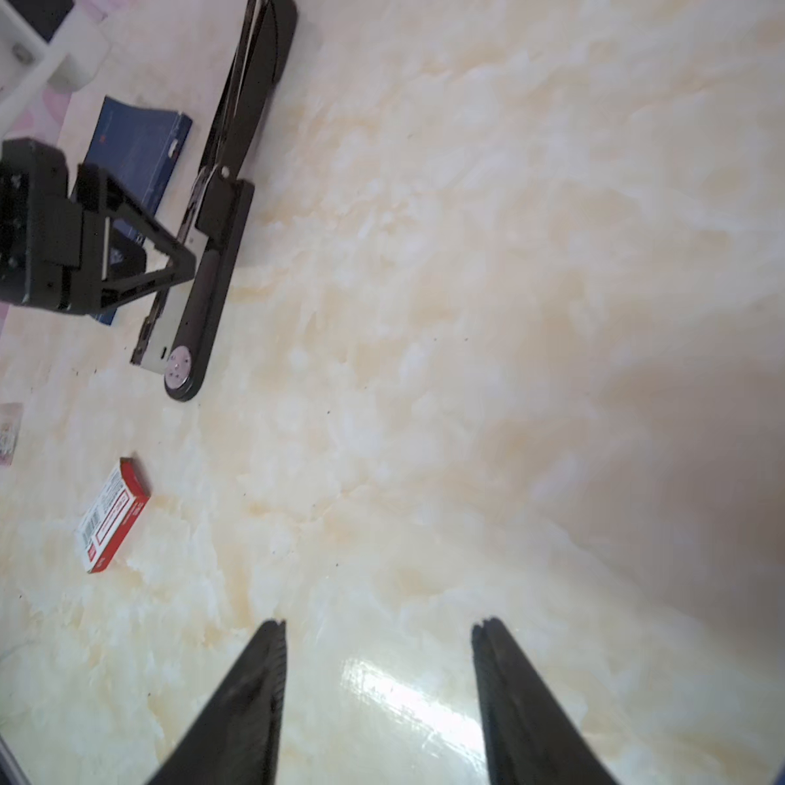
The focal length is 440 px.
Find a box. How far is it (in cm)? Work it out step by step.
Location: (116, 508)
Edge pixels: (83, 559), (137, 475)
Size in pixels = √((137 − 83)² + (559 − 475)²) = 100 px
True size ≈ 7.2 cm
Depth = focal length × true size ÷ size in pixels = 440 × 7.2 ÷ 100 = 31.7 cm
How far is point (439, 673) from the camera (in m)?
0.18
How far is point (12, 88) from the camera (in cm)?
19.6
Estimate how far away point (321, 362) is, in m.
0.25
